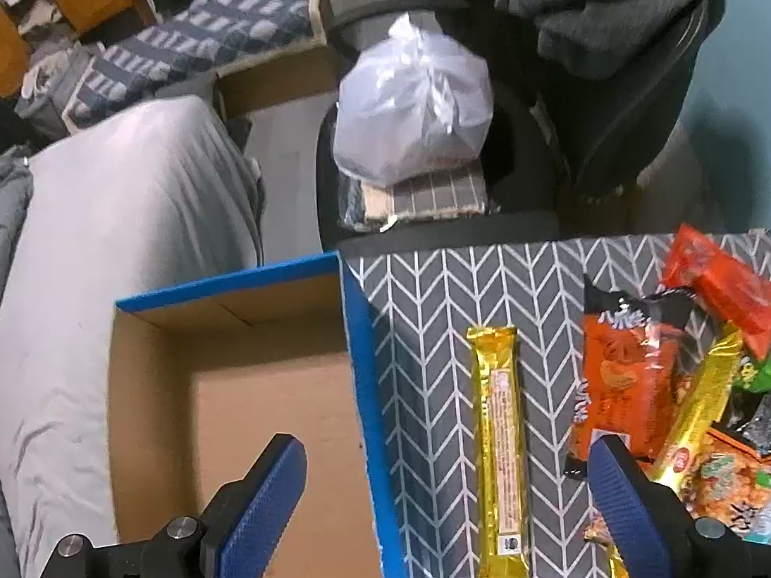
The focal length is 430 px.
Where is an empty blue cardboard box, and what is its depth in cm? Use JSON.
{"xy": [268, 412], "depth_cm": 37.8}
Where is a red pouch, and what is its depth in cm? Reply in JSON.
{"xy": [726, 289], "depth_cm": 33.4}
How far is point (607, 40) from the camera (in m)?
0.39
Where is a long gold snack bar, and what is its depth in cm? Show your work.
Location: (502, 454)
Endpoints: (477, 456), (524, 453)
Size in pixels = √((524 − 477)² + (456 − 453)²) = 47 px
Real size ≈ 3.8 cm
Depth = focal length × real size ÷ size in pixels = 430 × 3.8 ÷ 47 = 34.8 cm
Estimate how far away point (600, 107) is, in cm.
46.1
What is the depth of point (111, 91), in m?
1.07
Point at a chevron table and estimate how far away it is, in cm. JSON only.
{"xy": [447, 300], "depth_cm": 40.6}
